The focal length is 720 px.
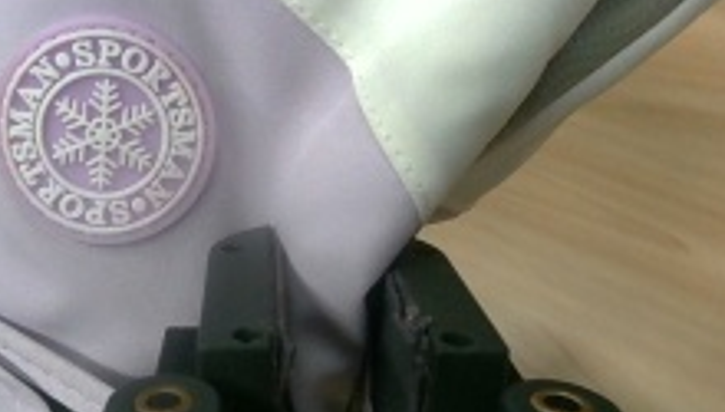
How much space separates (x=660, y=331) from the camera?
0.27 metres

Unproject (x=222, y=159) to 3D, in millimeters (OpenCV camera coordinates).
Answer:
(-19, -6, 95)

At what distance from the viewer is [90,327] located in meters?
0.10

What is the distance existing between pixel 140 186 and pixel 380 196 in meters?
0.03

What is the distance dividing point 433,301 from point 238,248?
0.03 meters

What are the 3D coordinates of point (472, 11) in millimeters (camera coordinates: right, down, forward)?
(13, -23, 92)

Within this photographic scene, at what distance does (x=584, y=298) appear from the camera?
0.939ft

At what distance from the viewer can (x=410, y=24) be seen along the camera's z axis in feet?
0.31

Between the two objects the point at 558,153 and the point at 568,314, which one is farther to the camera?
the point at 558,153

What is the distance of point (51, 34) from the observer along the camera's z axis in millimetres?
90

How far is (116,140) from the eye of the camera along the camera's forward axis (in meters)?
0.09

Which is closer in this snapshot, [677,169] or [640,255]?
[640,255]

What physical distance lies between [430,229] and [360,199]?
228 mm

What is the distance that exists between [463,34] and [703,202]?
0.24 meters

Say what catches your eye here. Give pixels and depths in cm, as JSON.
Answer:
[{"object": "snowflake badge", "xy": [100, 133], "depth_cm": 9.1}]

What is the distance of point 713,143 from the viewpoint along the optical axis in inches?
12.55

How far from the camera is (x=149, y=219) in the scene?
9.3 centimetres

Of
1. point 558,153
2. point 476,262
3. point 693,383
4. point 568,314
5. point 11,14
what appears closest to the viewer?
point 11,14
